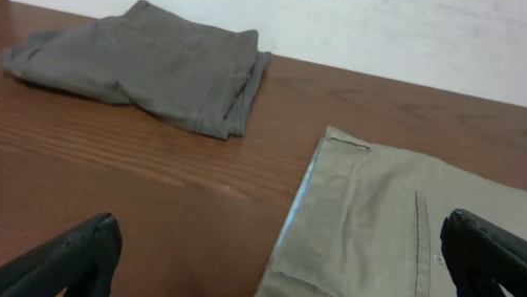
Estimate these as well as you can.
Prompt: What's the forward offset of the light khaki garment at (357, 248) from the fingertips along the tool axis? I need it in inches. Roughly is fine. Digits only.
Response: 5

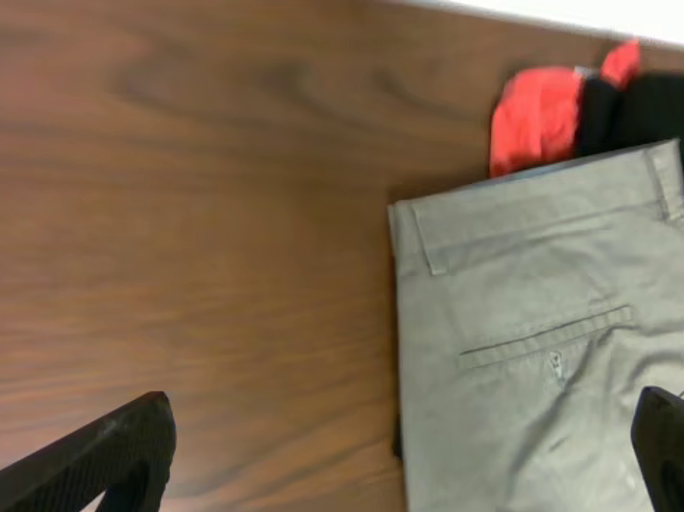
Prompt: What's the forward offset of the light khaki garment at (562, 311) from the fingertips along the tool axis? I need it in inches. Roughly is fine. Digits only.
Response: 8

